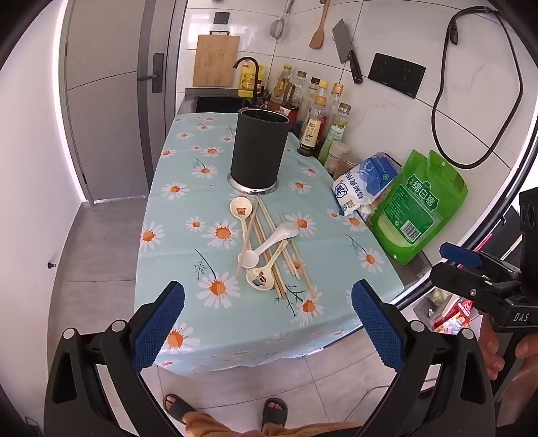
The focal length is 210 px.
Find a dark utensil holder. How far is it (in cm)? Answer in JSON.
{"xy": [259, 150], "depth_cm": 38.0}
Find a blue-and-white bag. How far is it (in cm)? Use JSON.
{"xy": [365, 183], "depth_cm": 45.2}
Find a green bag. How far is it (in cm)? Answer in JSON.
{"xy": [420, 205], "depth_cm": 33.2}
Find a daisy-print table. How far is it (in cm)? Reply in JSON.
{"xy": [175, 235], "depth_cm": 32.9}
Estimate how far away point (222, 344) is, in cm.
22.7
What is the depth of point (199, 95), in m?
1.049
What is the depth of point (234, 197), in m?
0.426
